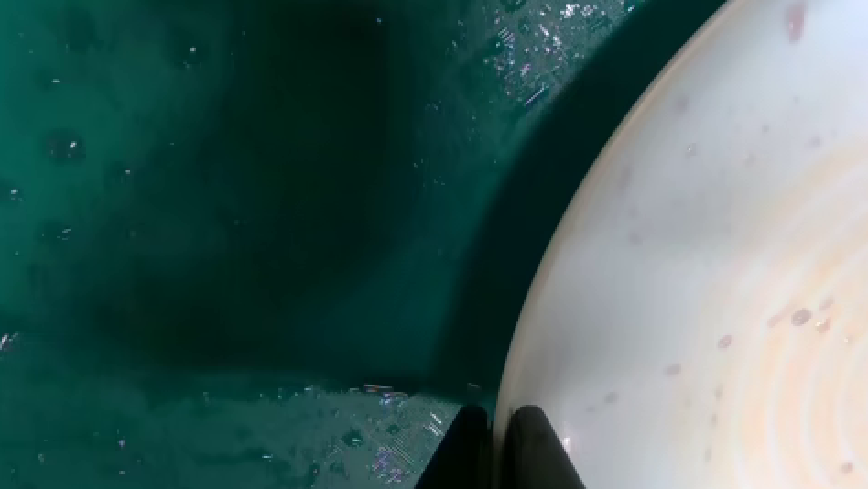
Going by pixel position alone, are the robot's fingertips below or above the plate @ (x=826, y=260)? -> below
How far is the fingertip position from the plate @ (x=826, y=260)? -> roughly 66 mm
